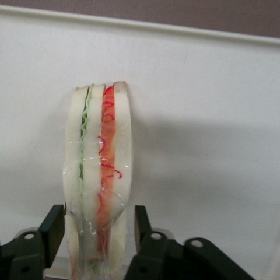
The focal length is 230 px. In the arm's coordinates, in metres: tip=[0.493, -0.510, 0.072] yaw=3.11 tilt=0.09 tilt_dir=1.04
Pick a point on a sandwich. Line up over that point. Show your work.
Sandwich: pixel (99, 174)
Going straight down, the gripper lands at: (100, 215)
Offset right in the image ~ 0.001 m
Offset up in the image ~ 0.035 m
Image right, in the arm's axes = (cos(yaw), sin(yaw)) = (cos(3.11), sin(3.11)) = (-1.000, 0.032)
Image up, in the arm's axes = (-sin(yaw), cos(yaw)) = (-0.032, -1.000)
Move = offset right * image right + offset up * image up = 0.001 * (-1.000, 0.032) + 0.035 * (-0.032, -1.000) = (-0.002, -0.035) m
Target = tip + move = (0.493, -0.510) + (-0.002, -0.035) = (0.491, -0.545) m
Distance to move = sqrt((-0.002)**2 + (-0.035)**2) = 0.035 m
Lined up before the move (within 0.02 m)? 0.035 >= 0.02, so no
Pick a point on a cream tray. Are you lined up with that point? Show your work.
Cream tray: pixel (221, 117)
Going straight down, the gripper lands at: (100, 215)
Offset right in the image ~ 0.105 m
Offset up in the image ~ 0.062 m
Image right, in the arm's axes = (cos(yaw), sin(yaw)) = (cos(3.11), sin(3.11)) = (-1.000, 0.032)
Image up, in the arm's axes = (-sin(yaw), cos(yaw)) = (-0.032, -1.000)
Move = offset right * image right + offset up * image up = 0.105 * (-1.000, 0.032) + 0.062 * (-0.032, -1.000) = (-0.107, -0.059) m
Target = tip + move = (0.493, -0.510) + (-0.107, -0.059) = (0.386, -0.569) m
Distance to move = sqrt((-0.107)**2 + (-0.059)**2) = 0.122 m
Lined up (within 0.02 m)? 0.122 >= 0.02, so no
